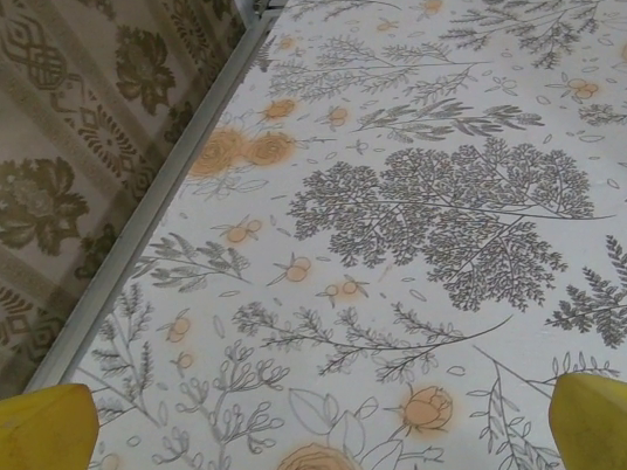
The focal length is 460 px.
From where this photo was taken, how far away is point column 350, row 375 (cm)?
Maybe 20.2 cm.

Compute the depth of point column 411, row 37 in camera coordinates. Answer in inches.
Around 13.1 in.

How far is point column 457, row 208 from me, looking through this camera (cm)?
Looks like 23.8 cm.

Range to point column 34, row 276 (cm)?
30.1 cm, roughly.

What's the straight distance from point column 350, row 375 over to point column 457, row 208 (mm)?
Approximately 103 mm.

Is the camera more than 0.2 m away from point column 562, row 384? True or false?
false

